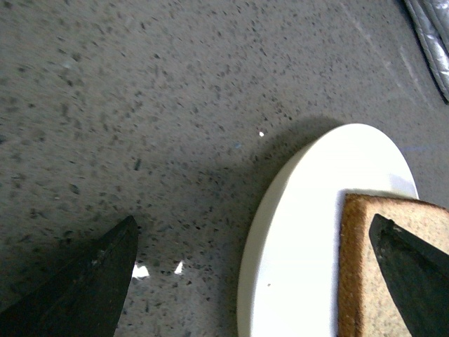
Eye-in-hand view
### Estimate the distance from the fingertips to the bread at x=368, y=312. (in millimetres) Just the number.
114

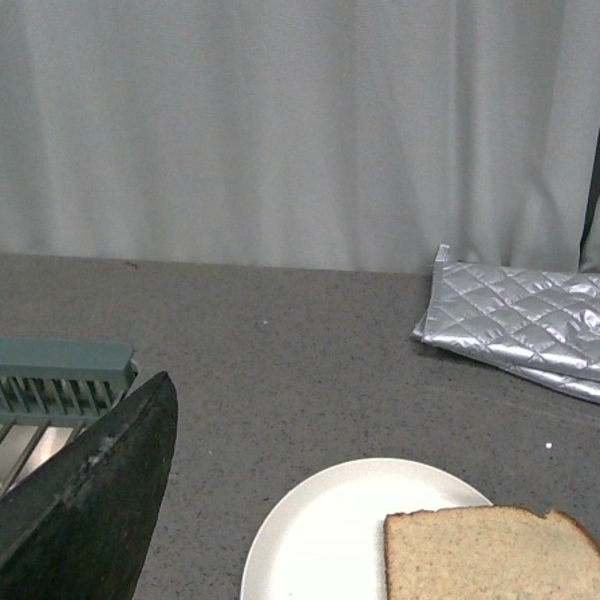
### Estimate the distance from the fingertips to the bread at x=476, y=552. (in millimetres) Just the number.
291

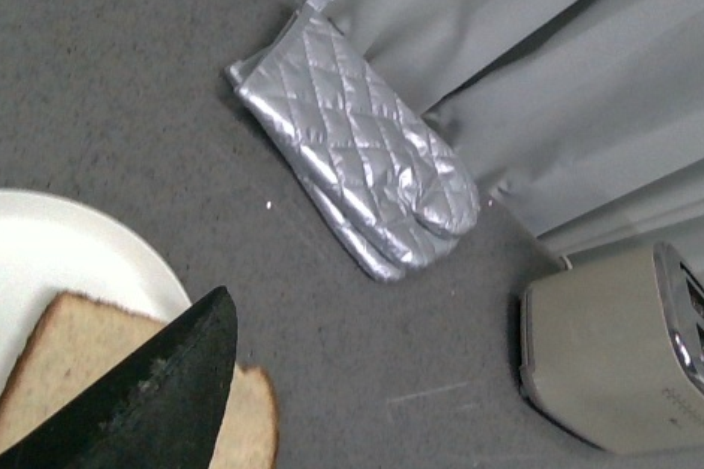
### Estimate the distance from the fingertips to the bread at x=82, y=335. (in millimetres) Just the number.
265

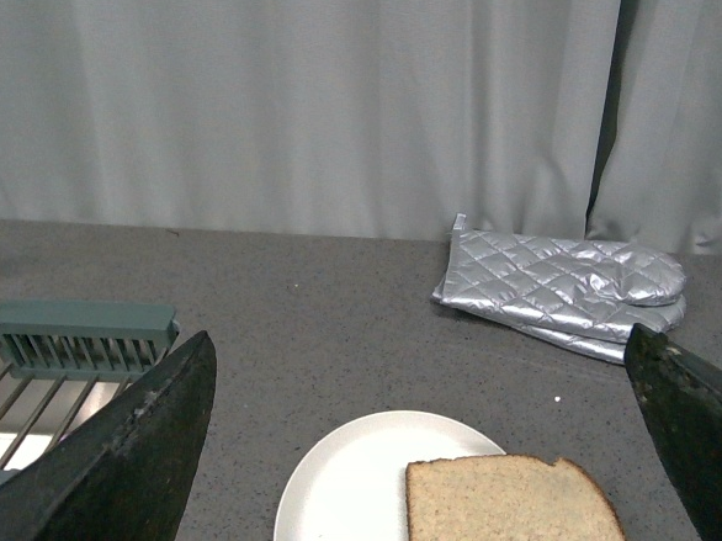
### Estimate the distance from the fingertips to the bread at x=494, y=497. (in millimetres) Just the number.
290

